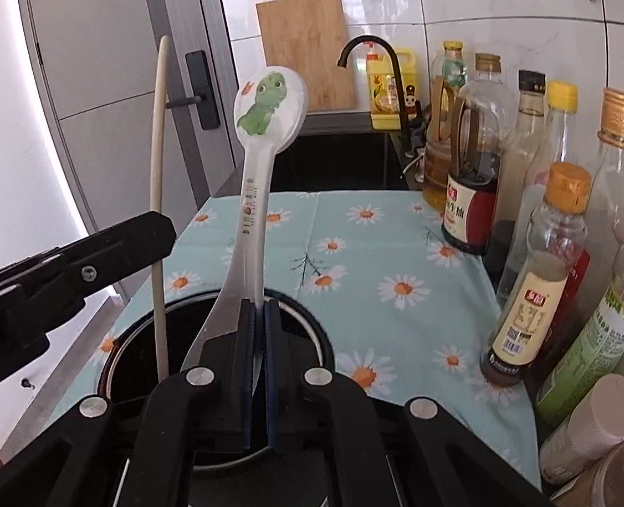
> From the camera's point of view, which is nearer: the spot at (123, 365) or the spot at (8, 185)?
The spot at (123, 365).
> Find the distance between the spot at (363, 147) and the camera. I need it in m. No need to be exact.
About 0.96 meters.
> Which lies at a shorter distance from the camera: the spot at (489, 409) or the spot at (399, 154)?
The spot at (489, 409).
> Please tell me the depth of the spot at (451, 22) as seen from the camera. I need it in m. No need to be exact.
About 0.57 meters.
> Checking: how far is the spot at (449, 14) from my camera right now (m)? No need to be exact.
About 0.57 meters.
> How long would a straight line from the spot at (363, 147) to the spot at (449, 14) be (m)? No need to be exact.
About 0.47 meters.
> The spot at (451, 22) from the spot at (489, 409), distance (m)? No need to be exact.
About 0.72 meters.
